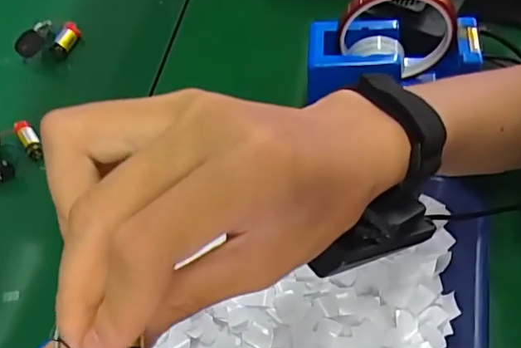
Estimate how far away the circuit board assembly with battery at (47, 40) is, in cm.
50.2
